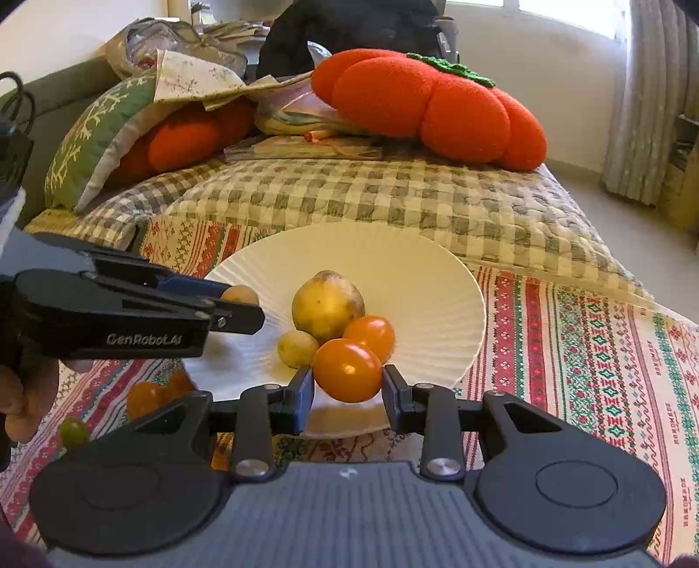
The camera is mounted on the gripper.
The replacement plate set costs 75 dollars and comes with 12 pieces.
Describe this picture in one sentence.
Two black grippers are at work around a white plate with small round fruits on a patterned cloth, with cushions and a checked quilt behind.
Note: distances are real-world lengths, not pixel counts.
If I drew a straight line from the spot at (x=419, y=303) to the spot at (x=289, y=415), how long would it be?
166 millimeters.
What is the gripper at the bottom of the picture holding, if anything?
It is holding a small, shiny orange fruit that looks like a tomato.
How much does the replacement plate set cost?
75 dollars
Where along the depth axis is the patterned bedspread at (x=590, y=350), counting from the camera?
218 millimeters.
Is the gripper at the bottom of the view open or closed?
Closed around an object
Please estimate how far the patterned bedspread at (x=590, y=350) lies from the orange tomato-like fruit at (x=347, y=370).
225 millimeters.
